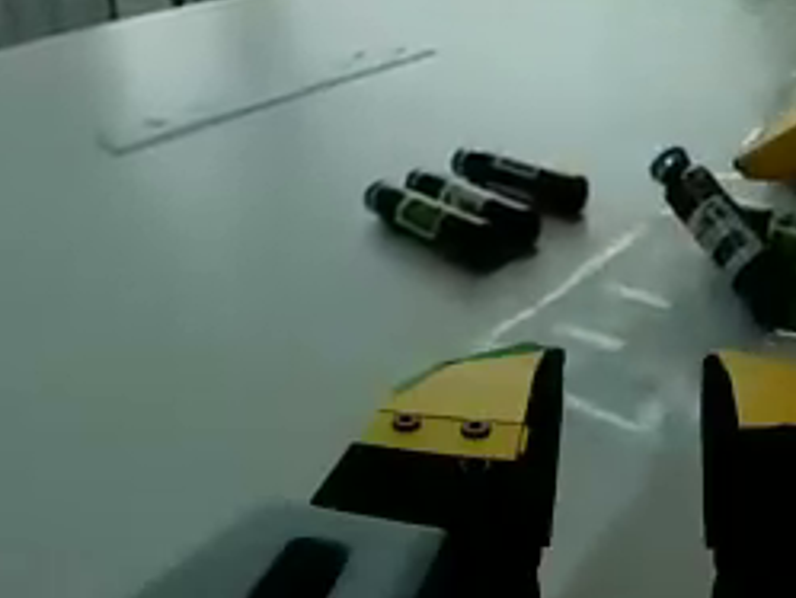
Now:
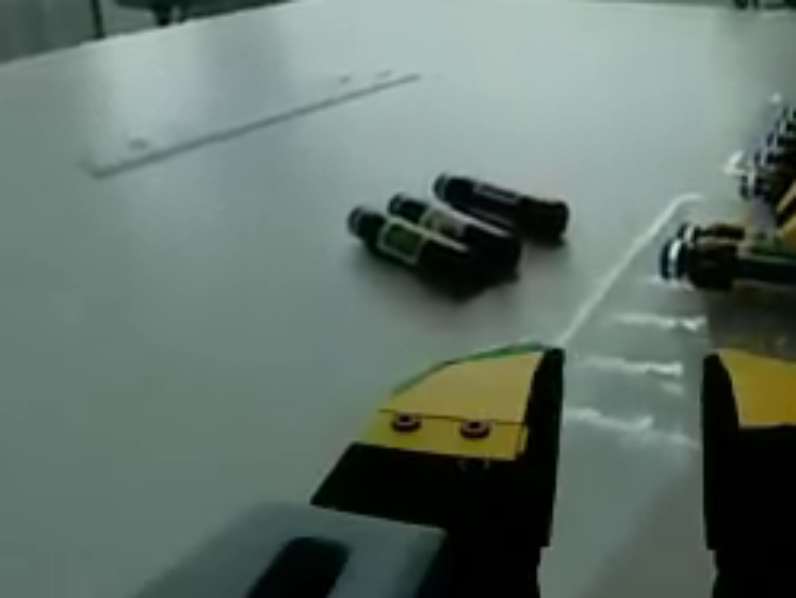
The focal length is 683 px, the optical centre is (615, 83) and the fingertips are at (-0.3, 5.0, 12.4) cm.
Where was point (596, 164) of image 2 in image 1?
[615, 139]
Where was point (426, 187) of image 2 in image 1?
[444, 162]
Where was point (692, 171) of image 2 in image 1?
[710, 146]
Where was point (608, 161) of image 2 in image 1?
[627, 136]
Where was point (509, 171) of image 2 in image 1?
[529, 145]
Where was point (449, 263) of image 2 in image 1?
[468, 237]
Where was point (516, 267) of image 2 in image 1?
[535, 241]
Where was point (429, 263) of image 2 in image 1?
[448, 238]
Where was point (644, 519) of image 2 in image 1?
[642, 481]
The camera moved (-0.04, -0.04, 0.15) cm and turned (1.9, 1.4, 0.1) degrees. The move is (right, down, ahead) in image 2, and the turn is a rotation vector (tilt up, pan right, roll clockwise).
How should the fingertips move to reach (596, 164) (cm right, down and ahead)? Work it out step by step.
Match in image 1: (615, 139)
Lens distortion: small
Corrected for the turn = (615, 139) rotated by (-1.9, -1.4, -0.1) degrees = (598, 162)
Shift in x = 598 - 596 = 2 px, too small to triangulate
Depth ≈ 38.2 cm
Right of the camera = (x - centre x) × depth / focal length = (596 - 615) × 38.2 / 683 = -1.1 cm
Down from the camera = (y - centre y) × depth / focal length = (164 - 83) × 38.2 / 683 = 4.5 cm
Offset = (right, down, depth) - fingertips = (-1.1, 4.5, 38.2) - (-0.3, 5.0, 12.4) = (-0.8, -0.5, 25.8) cm
Would the fingertips close on that exact spot? no
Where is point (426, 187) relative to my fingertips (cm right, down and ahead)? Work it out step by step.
Match in image 1: (444, 162)
Lens distortion: small
Corrected for the turn = (444, 162) rotated by (-1.9, -1.4, -0.1) degrees = (426, 186)
Shift in y = 186 - 187 = -1 px, too small to triangulate
Depth ≈ 36.1 cm
Right of the camera ≈ -10.3 cm
Down from the camera ≈ 5.7 cm
Offset = (right, down, depth) - fingertips = (-10.3, 5.7, 36.1) - (-0.3, 5.0, 12.4) = (-10.0, 0.7, 23.7) cm
Would the fingertips close on that exact spot? no
